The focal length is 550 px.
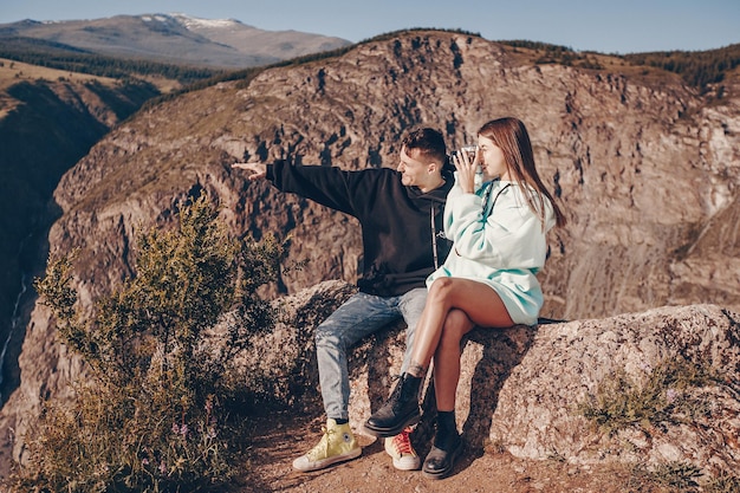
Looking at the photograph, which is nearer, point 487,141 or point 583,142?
point 487,141

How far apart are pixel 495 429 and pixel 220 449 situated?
2.95m

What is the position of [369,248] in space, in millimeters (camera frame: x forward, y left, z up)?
(6902, 7, -30)

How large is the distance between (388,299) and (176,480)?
299 cm

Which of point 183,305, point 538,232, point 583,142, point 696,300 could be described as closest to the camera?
point 538,232

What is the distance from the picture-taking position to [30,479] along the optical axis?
204 inches

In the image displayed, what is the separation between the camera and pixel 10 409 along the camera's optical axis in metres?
56.5

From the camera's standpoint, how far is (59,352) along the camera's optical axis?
206 ft

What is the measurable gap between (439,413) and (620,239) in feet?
235

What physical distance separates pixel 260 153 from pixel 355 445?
2856 inches

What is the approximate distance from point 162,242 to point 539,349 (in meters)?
4.72

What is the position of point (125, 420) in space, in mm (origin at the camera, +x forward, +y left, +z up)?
(5730, 2561, -1823)

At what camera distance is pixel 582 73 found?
7981 cm

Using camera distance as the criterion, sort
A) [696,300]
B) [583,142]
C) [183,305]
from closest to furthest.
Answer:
[183,305] → [696,300] → [583,142]

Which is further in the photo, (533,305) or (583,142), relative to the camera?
(583,142)

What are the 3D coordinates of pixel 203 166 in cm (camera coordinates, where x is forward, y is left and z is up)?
(7169, 2180, 1055)

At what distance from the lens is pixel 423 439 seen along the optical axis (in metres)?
5.92

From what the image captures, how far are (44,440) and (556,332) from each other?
218 inches

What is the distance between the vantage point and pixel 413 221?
6.60 metres

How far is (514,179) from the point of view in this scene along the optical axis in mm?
5719

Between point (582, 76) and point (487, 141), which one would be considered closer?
point (487, 141)

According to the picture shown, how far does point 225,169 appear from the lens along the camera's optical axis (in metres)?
71.9

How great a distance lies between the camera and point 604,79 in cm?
7781
